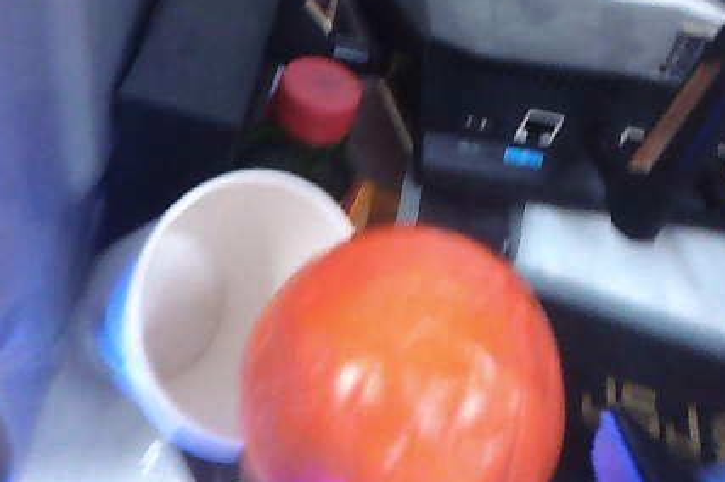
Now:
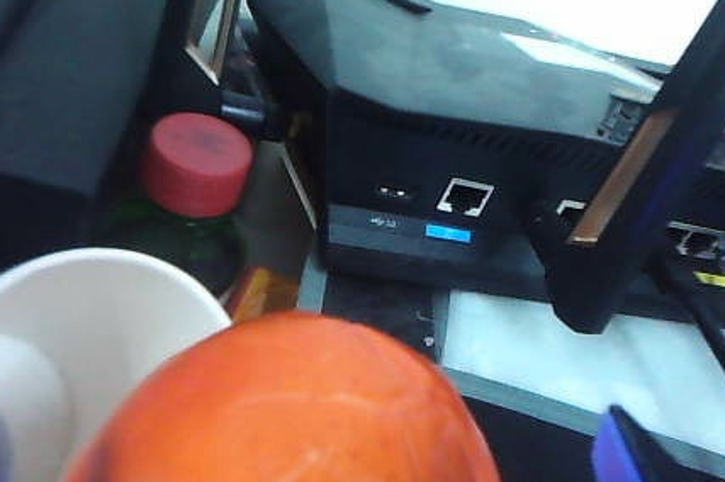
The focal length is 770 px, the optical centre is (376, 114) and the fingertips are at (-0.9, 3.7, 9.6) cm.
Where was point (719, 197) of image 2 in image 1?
out of view
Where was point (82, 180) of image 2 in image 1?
[230, 115]
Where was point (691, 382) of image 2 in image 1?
out of view
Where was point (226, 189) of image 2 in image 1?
[341, 121]
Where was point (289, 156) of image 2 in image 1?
[389, 89]
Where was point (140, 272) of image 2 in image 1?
[282, 188]
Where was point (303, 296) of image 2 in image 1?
[402, 206]
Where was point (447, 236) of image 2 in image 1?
[523, 158]
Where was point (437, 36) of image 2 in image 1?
out of view
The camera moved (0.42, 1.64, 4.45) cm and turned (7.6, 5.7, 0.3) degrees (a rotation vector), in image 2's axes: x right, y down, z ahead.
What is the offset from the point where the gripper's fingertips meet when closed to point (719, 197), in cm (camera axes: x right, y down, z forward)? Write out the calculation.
Same point in image 1: out of view, so can't triangulate
Estimated depth ~ 27.4 cm
Right of the camera = (x - centre x) * depth / focal length = (719 - 376) * 27.4 / 770 = 12.2 cm
Down from the camera = (y - centre y) * depth / focal length = (197 - 114) * 27.4 / 770 = 3.0 cm
Offset = (right, down, depth) - fingertips = (12.2, 3.0, 27.4) - (-0.9, 3.7, 9.6) = (13.1, -0.7, 17.8) cm
If I closed now, would that point be between the fingertips? no
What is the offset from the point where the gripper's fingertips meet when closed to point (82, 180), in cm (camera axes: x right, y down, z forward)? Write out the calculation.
Same point in image 1: (230, 115)
Lens distortion: small
Without the rotation = (230, 115) rotated by (-7.6, -5.7, -0.3) degrees = (147, 220)
Parallax in x = 147 - 82 = 65 px
Pixels from centre = 147 - 376 = -229 px
Depth = (focal length * move right - pixels from centre * move ahead) / parallax = (770 * 0.42 - (-229) * 4.45) / 65 = (323.4 - (-1019.05)) / 65 = 1342.45 / 65 = 20.7 cm
Right of the camera = (x - centre x) * depth / focal length = (82 - 376) * 20.7 / 770 = -7.9 cm
Down from the camera = (y - centre y) * depth / focal length = (180 - 114) * 20.7 / 770 = 1.8 cm
Offset = (right, down, depth) - fingertips = (-7.9, 1.8, 20.7) - (-0.9, 3.7, 9.6) = (-7.0, -1.9, 11.1) cm
If I closed now, would that point be between the fingertips? no
